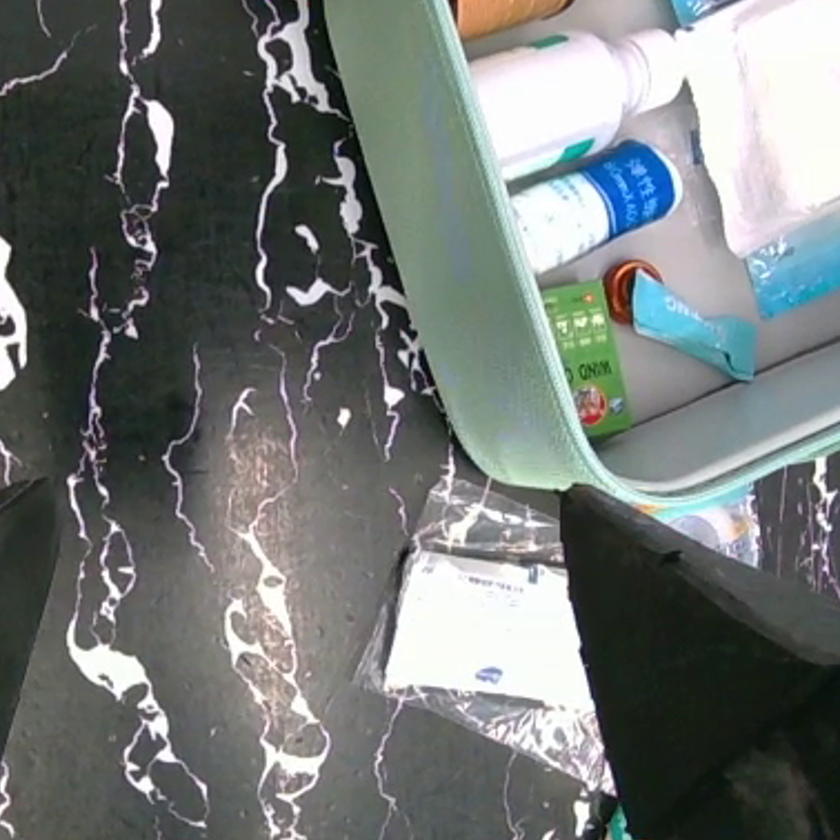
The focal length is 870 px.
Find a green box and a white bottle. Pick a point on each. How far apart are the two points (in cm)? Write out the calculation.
Green box: pixel (581, 323), depth ≈ 32.4 cm
White bottle: pixel (556, 96), depth ≈ 29.5 cm
Offset across the image ≈ 7.7 cm
Depth offset = 32.4 - 29.5 = 2.9 cm
Distance = sqrt(offset across the image^2 + depth offset^2) = sqrt(7.7^2 + 2.9^2) = 8.2 cm
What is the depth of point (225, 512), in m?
0.313
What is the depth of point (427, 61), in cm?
25.9
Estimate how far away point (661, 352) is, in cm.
35.0
